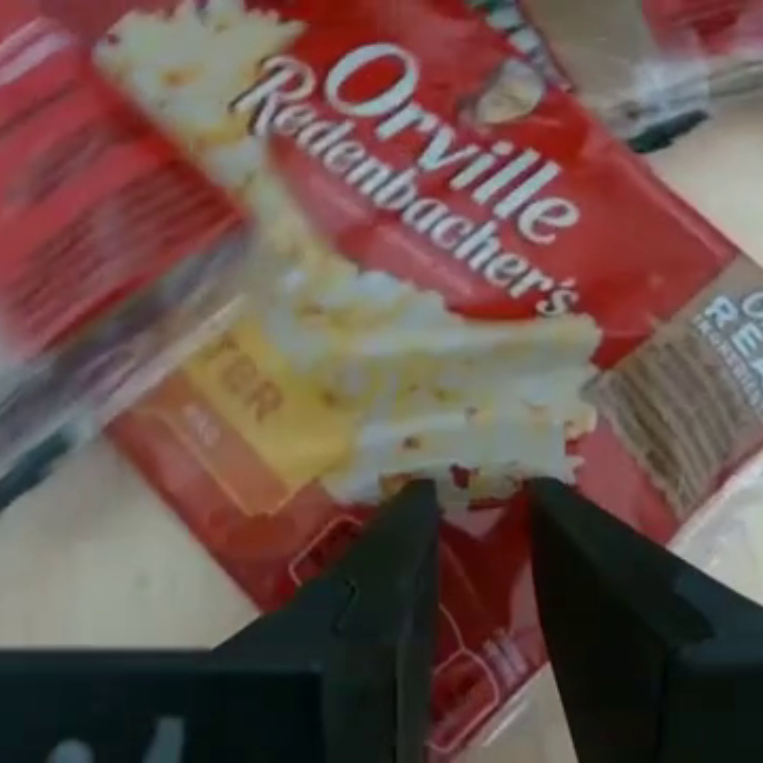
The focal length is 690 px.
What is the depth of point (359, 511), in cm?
11.5
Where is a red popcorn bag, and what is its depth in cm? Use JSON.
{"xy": [503, 327], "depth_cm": 12.1}
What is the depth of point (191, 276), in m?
0.12
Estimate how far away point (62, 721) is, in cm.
3.5
